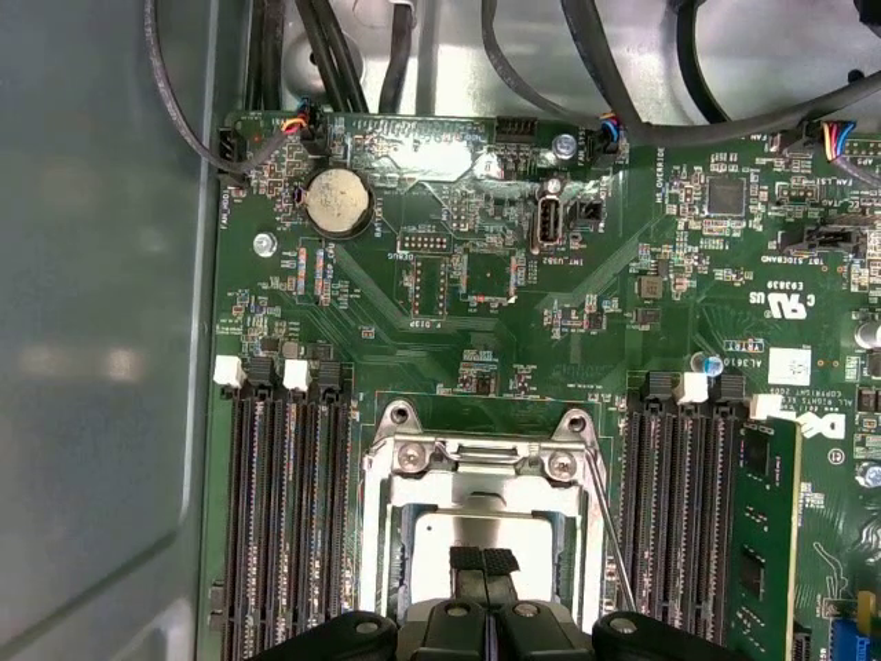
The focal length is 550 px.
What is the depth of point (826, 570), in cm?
17.0
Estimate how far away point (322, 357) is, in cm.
17.4
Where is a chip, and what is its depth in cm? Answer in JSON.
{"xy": [726, 193], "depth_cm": 17.1}
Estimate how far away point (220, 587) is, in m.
0.17
